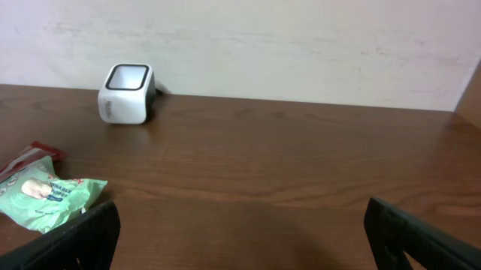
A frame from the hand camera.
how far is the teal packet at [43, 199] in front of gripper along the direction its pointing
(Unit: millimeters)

131 millimeters.

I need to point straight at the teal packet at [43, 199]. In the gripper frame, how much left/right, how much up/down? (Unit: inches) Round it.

Left by 8 inches, down by 4 inches.

